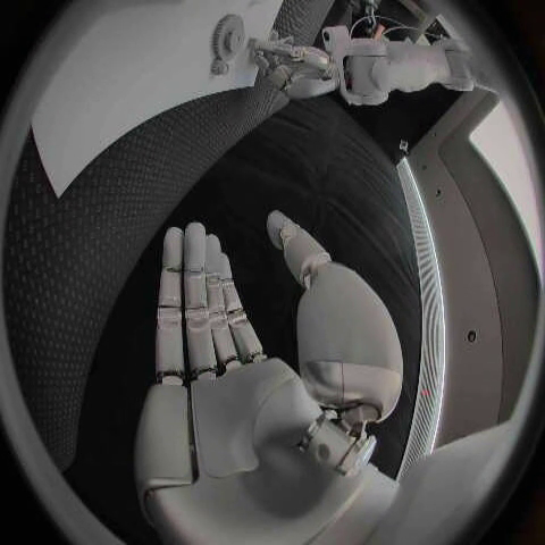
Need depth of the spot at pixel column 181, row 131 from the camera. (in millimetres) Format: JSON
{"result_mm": 171}

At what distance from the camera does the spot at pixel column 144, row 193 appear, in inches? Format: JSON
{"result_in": 6.6}

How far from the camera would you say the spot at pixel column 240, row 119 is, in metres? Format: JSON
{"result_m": 0.314}

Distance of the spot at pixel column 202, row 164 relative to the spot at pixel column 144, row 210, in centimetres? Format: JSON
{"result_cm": 15.8}

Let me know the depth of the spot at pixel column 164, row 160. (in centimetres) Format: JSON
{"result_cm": 17.3}

